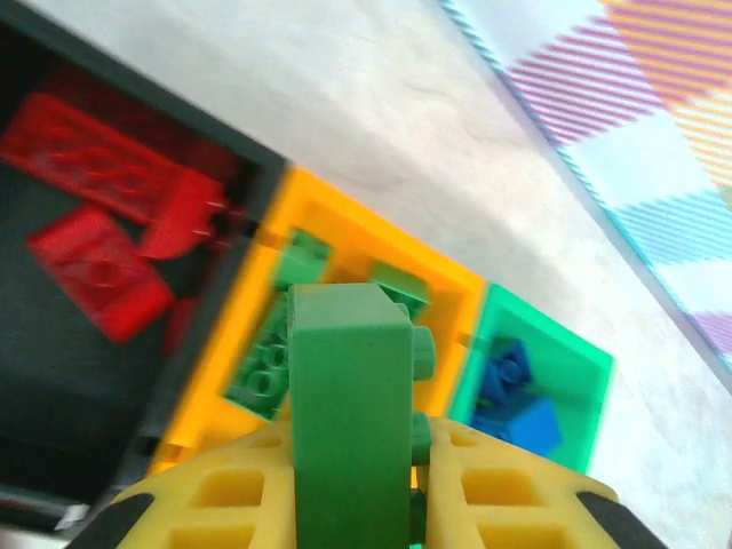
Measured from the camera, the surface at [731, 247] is 0.396 m away.
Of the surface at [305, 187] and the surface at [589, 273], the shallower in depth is the surface at [305, 187].
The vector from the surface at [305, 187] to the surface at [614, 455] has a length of 0.396 m.
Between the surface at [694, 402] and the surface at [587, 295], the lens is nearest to the surface at [587, 295].
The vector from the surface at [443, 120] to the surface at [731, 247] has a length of 0.292 m.
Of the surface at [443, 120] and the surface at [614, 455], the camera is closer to the surface at [443, 120].
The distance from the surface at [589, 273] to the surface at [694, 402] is 0.222 m.
